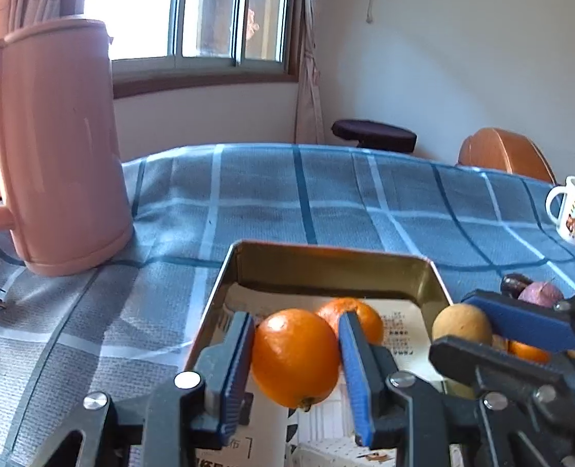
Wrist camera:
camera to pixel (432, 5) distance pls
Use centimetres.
The camera is 174.4 cm from pixel (432, 5).

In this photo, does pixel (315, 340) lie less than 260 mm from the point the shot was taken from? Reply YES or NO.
YES

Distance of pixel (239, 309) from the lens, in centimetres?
The depth is 22.1 cm.

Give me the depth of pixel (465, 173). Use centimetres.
The depth is 43.0 cm.

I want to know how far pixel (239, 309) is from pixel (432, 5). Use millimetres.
Around 2622 mm, point to point.

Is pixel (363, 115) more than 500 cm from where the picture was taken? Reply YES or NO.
NO

